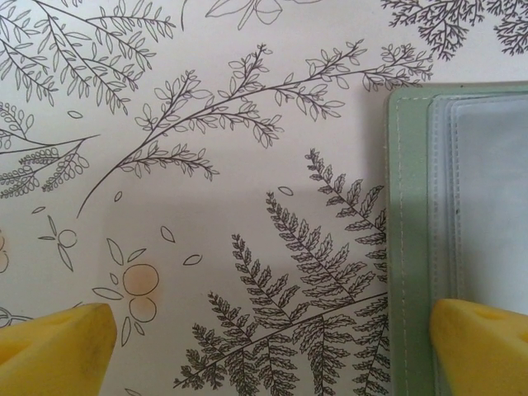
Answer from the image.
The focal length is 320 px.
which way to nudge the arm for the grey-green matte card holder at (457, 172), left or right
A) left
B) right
B
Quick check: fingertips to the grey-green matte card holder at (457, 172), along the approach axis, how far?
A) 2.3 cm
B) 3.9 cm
A
